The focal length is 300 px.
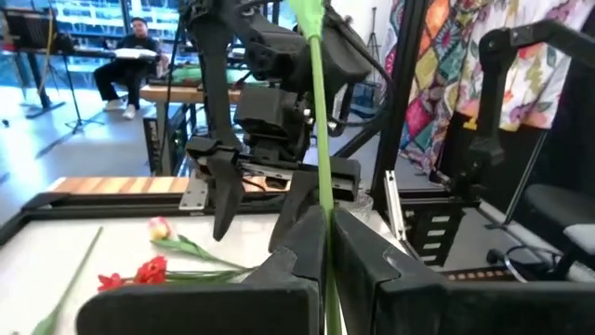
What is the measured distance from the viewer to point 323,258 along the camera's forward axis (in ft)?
0.231

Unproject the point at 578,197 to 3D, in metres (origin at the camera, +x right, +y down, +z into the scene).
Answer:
(1.364, 0.134, 1.461)

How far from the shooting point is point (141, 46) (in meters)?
3.494

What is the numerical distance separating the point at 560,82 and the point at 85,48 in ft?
14.147

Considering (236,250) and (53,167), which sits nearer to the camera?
(236,250)

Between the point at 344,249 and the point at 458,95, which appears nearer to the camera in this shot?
the point at 344,249

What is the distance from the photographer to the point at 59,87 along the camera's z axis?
353.6cm

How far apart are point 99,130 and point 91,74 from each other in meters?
0.875

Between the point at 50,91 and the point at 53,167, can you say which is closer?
the point at 53,167

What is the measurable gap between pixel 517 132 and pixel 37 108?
4834 mm

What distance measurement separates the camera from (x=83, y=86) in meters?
3.574

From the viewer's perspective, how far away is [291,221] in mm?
268

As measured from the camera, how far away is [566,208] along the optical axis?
1.349 metres

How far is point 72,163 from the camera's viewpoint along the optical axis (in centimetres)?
246.1

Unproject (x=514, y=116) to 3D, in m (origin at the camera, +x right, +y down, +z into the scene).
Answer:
(1.503, -0.376, 2.093)

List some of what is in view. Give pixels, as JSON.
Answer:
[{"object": "green stem", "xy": [323, 141]}]

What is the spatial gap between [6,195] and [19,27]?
1.938 m

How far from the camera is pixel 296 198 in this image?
0.907 feet
